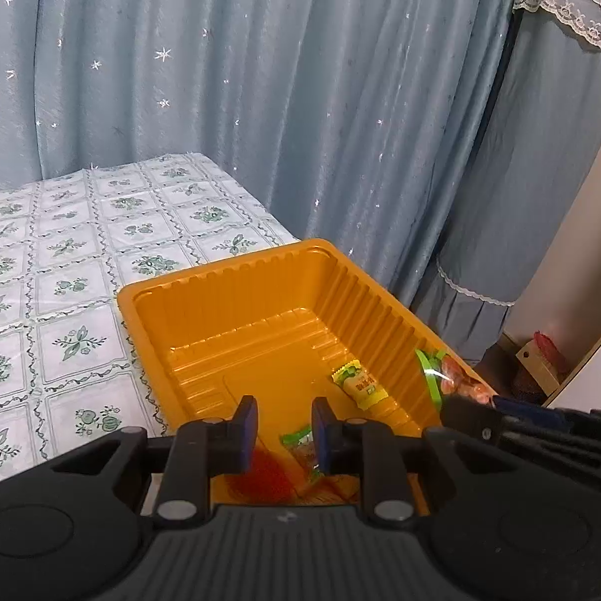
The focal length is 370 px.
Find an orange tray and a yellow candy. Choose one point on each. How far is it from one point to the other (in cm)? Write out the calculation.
Orange tray: pixel (246, 278), depth ≈ 33.8 cm
Yellow candy: pixel (358, 385), depth ≈ 30.9 cm
Offset across the image ≈ 13.5 cm
Depth offset = 33.8 − 30.9 = 2.9 cm
Straight-line distance = √(offset across the image² + depth offset²) = √(13.5² + 2.9²) = 13.8 cm
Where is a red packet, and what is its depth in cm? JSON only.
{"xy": [263, 472], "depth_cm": 24.9}
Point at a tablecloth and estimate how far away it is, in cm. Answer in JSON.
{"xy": [23, 278], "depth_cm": 35.7}
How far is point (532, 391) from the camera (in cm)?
122.3
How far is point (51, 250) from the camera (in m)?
0.402
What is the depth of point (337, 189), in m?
1.105
